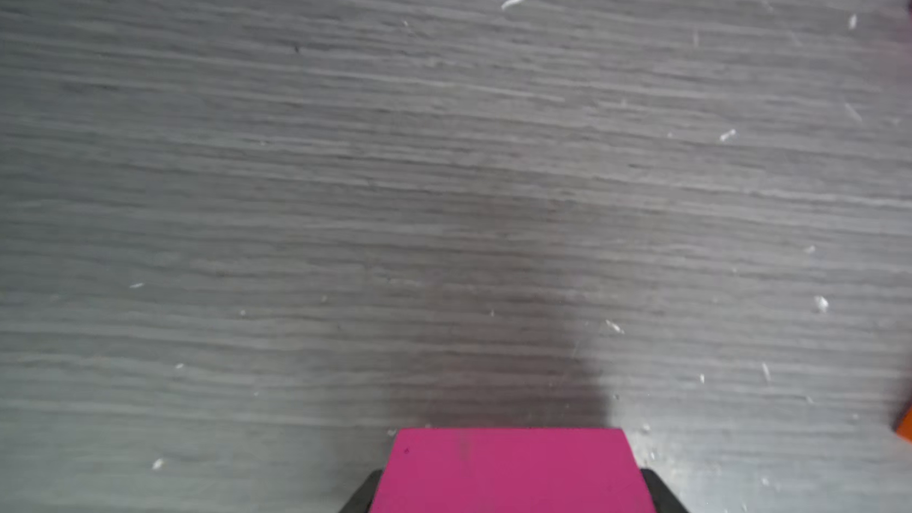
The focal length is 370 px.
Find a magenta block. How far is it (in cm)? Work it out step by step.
Location: (493, 505)
Edges: (371, 505), (652, 505)
Apparent size = 652 − 371 = 281 px
Actual size ≈ 5.6 cm
Distance = focal length × actual size ÷ apparent size = 370 × 5.6 ÷ 281 = 7.4 cm
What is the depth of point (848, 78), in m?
0.098
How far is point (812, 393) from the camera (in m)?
0.107
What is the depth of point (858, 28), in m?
0.096
